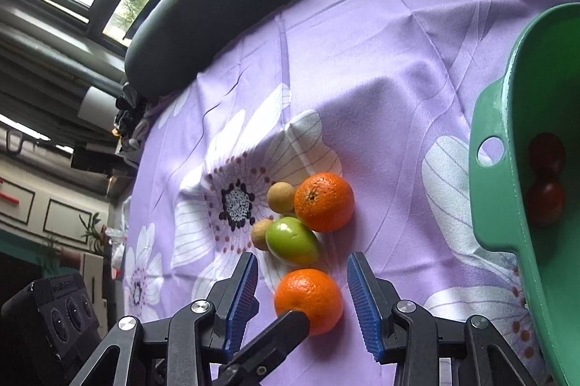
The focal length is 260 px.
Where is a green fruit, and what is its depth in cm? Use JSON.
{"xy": [290, 242], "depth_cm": 18.1}
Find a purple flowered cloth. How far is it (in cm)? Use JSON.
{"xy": [362, 82], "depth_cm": 18.2}
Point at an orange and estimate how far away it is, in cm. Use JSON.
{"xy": [311, 292], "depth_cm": 14.6}
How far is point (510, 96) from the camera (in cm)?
6.9
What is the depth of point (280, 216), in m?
0.233
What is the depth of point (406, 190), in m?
0.155
